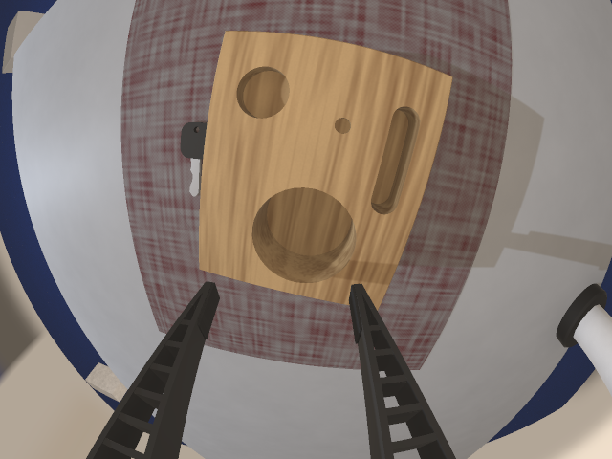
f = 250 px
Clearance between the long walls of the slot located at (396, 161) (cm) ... 1
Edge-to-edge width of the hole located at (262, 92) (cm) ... 2
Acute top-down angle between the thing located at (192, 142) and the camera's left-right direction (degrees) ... 81
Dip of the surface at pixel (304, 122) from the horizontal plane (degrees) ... 0
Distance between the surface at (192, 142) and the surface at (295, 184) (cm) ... 9
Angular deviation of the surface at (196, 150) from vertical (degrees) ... 90
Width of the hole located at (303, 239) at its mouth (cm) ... 5
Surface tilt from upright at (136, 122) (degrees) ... 90
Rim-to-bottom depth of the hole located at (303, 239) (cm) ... 3
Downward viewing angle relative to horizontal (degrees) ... 67
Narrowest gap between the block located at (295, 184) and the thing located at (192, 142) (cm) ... 2
